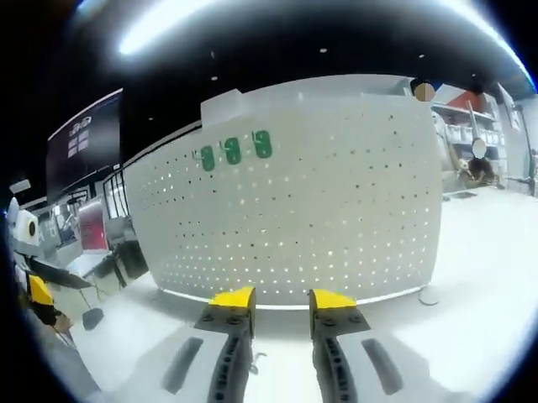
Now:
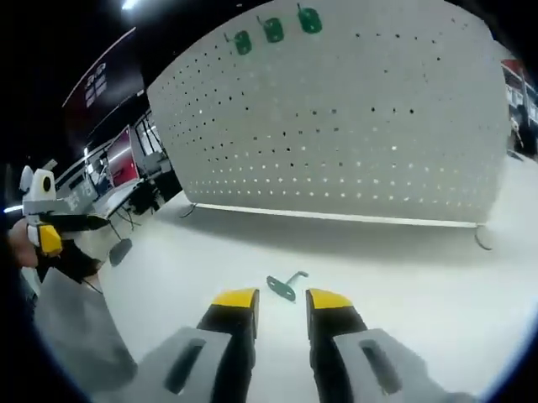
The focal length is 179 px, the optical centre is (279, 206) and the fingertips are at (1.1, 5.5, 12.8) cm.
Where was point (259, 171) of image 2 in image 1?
[226, 262]
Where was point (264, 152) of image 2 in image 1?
[229, 248]
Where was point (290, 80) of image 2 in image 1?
[247, 194]
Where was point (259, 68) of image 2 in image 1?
[220, 184]
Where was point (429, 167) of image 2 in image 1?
[377, 255]
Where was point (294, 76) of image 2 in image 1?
[250, 191]
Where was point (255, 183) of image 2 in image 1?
[223, 272]
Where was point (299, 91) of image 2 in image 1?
[255, 204]
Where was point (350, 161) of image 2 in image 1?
[307, 252]
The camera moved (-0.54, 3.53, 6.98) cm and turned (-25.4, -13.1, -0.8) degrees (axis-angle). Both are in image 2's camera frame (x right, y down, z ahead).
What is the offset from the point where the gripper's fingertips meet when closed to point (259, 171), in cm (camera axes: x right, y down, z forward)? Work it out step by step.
Match in image 1: (226, 262)
Lens distortion: too large to triangulate
Depth: about 30.8 cm
Right of the camera: about -3.6 cm
Down from the camera: about -6.1 cm
Offset = (right, down, depth) - fingertips = (-3.6, -6.1, 30.8) - (1.1, 5.5, 12.8) = (-4.7, -11.6, 18.0) cm
Between the fingers? no
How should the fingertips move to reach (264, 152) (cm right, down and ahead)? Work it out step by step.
Match in image 1: (229, 248)
Lens distortion: too large to triangulate
Depth: about 28.0 cm
Right of the camera: about -2.5 cm
Down from the camera: about -8.8 cm
Offset = (right, down, depth) - fingertips = (-2.5, -8.8, 28.0) - (1.1, 5.5, 12.8) = (-3.6, -14.3, 15.2) cm
Between the fingers? no
